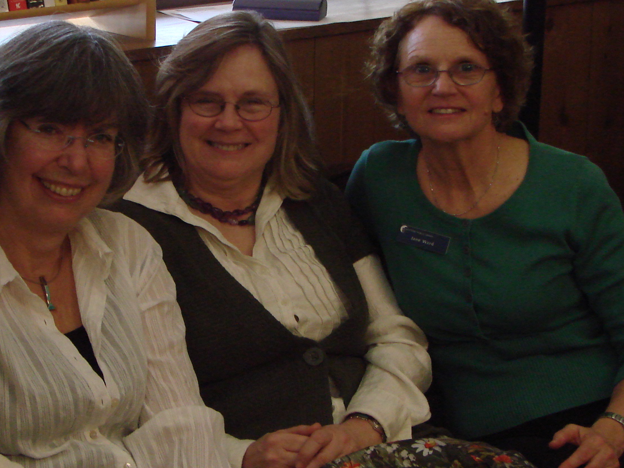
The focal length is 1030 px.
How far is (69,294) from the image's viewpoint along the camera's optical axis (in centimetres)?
156

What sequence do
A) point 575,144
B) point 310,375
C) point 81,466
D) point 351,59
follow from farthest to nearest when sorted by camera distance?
point 575,144 > point 351,59 > point 310,375 > point 81,466

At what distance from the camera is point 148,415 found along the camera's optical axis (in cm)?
155

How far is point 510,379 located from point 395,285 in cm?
26

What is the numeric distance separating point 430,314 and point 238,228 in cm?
38

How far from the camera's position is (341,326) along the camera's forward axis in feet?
5.96

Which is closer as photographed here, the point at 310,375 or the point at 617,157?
the point at 310,375

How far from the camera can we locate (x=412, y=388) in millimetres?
1782

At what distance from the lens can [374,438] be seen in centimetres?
169

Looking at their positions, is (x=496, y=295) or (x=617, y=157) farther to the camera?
(x=617, y=157)

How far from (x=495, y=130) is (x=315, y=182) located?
36cm

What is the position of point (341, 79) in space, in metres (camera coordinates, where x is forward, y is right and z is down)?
(2.37, 0.07, -0.35)

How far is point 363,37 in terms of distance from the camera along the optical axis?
93.9 inches

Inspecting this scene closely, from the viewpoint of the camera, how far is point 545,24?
2.73 metres

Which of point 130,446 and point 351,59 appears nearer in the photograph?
point 130,446

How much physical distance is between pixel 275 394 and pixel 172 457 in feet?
0.83

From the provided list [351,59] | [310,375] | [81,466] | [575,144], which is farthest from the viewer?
[575,144]

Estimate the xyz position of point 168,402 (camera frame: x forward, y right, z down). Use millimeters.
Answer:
(1563, -218, 255)

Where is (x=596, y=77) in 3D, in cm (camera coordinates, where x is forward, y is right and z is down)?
(290, 78, -43)

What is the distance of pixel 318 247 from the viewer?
6.02ft

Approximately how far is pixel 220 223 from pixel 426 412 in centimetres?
47

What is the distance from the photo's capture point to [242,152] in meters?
1.74

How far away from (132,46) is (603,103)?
1481 mm
